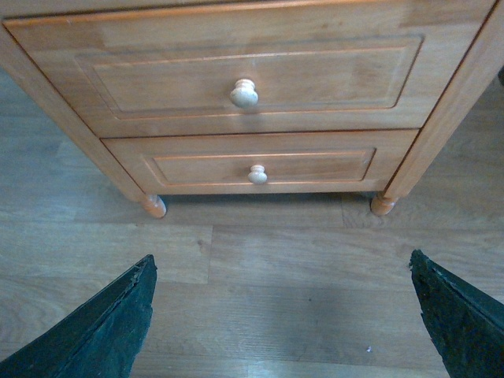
Query: Do you need to move left to be aligned with the round pale knob at (244, 96)?
A) No
B) Yes
Result: B
Query: How far in front of the end effector tip, along its axis, is the drawer at (354, 161)?
A) 0.489 meters
B) 0.291 meters
C) 0.173 meters
D) 0.820 meters
Result: B
Query: Tell me which way, left or right, the TCP should go for the drawer at (354, 161).
A) right
B) left
Result: A
